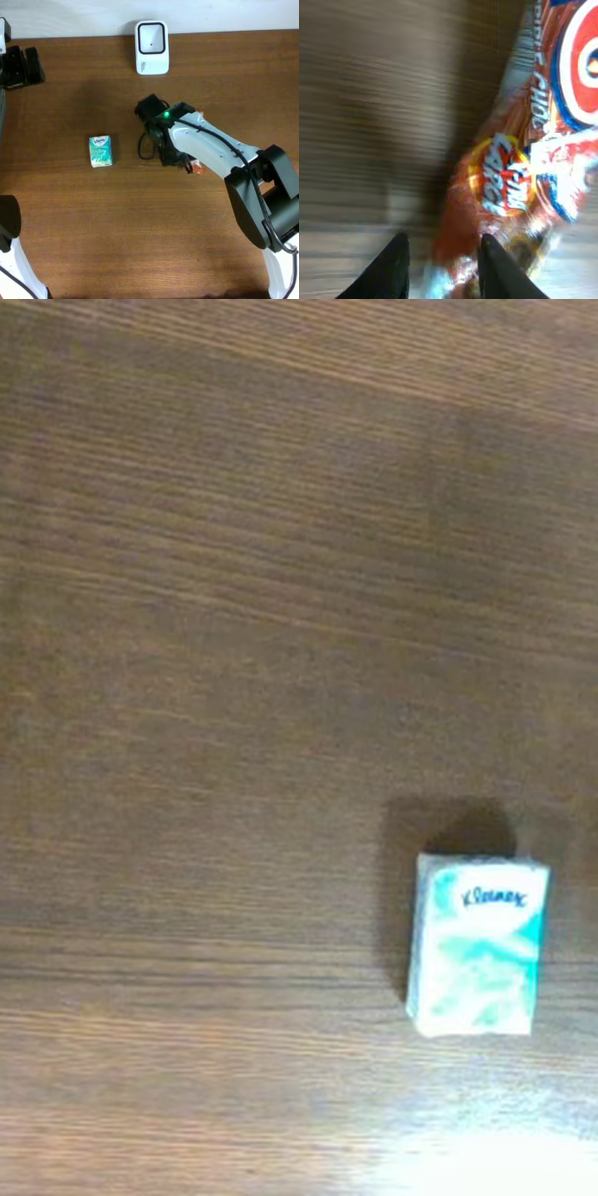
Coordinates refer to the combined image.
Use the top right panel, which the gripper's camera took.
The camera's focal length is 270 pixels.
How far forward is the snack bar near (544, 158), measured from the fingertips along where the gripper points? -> Around 1.9 centimetres forward.
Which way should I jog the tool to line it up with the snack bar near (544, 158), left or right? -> right
